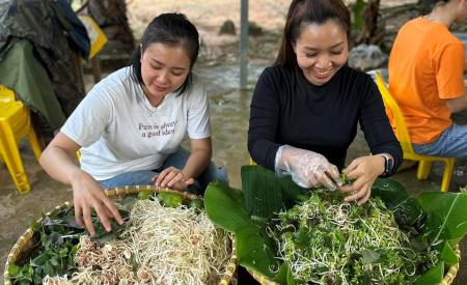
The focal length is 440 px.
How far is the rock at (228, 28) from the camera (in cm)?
775.8
